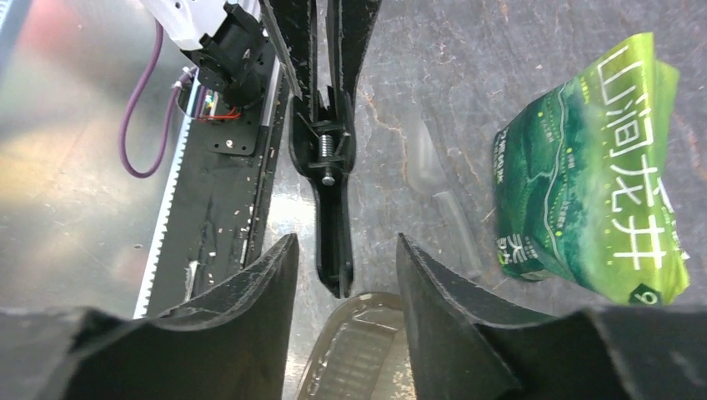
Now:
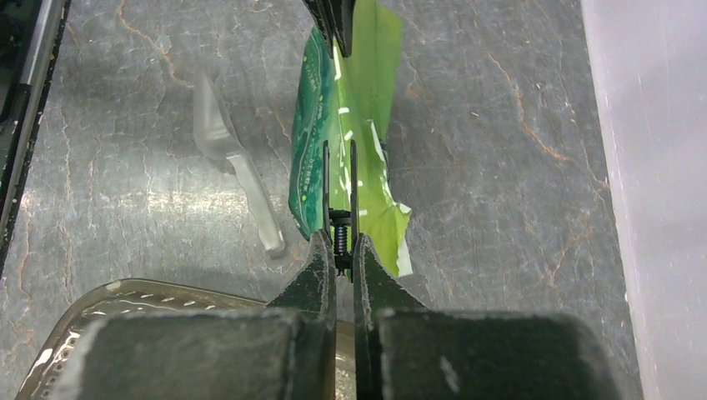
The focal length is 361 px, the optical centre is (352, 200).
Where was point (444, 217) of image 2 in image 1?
hidden
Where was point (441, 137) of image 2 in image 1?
hidden
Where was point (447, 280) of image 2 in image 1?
hidden
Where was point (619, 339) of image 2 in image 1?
out of view
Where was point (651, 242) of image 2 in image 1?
out of view
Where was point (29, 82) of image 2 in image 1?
[269, 124]
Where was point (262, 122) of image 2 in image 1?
[453, 161]
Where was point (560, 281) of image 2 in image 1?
out of view
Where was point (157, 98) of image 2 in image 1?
[366, 139]
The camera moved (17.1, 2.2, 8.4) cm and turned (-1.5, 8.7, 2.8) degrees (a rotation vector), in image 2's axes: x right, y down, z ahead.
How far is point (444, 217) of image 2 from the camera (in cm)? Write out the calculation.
Same point in image 1: hidden, so can't triangulate
Estimated depth ≈ 43.4 cm
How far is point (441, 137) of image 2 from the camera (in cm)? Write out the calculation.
Same point in image 1: hidden, so can't triangulate
Estimated depth ≈ 46.0 cm
